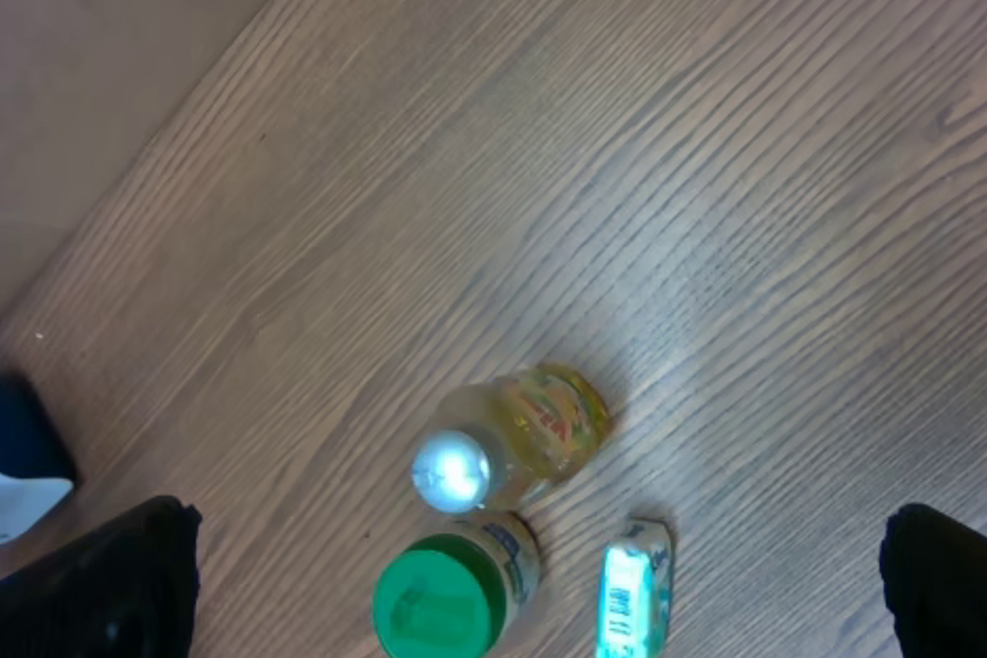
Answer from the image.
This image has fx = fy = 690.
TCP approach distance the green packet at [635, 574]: 181 mm
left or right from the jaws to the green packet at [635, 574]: right
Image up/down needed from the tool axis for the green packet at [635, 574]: down
